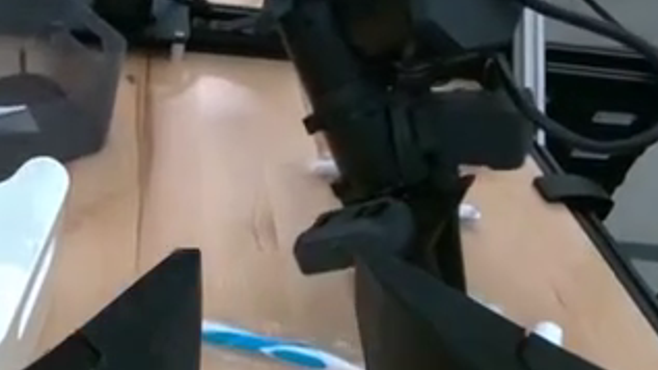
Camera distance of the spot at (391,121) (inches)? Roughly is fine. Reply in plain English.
Estimated at 13 inches.
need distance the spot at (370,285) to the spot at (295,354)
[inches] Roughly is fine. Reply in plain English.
I get 11 inches.
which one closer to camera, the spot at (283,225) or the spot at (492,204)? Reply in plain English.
The spot at (283,225) is nearer the lens.
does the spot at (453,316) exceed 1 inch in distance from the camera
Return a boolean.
true
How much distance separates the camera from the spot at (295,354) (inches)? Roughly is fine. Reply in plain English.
Depth: 15 inches.
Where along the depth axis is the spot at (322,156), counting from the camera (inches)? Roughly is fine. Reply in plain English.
It's 21 inches away.
